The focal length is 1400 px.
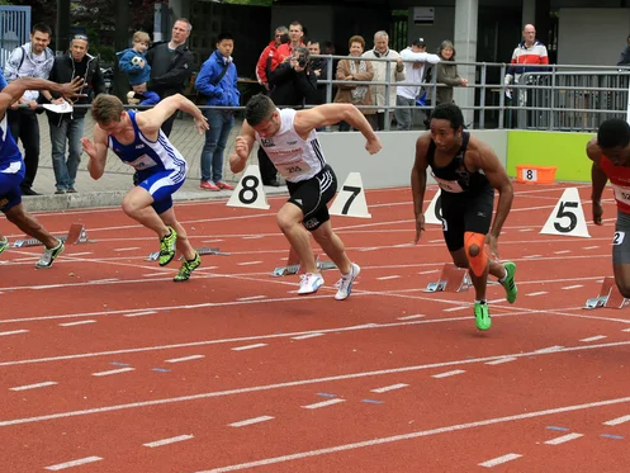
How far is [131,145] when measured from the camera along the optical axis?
1208 centimetres

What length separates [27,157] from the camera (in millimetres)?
17183

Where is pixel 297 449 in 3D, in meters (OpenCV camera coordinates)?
(-0.09, 1.03, 6.74)

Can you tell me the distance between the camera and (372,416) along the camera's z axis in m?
7.47

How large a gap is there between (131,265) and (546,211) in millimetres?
7553

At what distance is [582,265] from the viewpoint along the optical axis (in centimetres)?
1378

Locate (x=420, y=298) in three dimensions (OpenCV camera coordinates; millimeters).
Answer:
(875, 516, 11636)

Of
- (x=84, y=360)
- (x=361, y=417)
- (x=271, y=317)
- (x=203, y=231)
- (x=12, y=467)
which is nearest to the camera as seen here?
(x=12, y=467)

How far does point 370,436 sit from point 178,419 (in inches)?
40.6

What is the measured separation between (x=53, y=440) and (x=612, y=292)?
580 cm

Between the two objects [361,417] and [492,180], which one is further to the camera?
[492,180]

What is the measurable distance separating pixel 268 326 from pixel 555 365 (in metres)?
2.20

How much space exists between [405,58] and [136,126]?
34.3ft

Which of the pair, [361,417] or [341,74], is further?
[341,74]

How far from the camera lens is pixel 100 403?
7.61 meters

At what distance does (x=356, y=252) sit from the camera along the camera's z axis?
14.4 metres

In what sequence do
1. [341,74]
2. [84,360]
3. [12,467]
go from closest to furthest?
[12,467] → [84,360] → [341,74]

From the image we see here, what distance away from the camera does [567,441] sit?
702cm

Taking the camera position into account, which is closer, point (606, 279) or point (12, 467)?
point (12, 467)

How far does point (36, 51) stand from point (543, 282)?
7489mm

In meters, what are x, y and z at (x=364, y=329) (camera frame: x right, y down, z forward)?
(0.36, 0.67, 10.12)

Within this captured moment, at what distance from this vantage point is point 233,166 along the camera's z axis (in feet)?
36.8

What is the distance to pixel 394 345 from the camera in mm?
9524
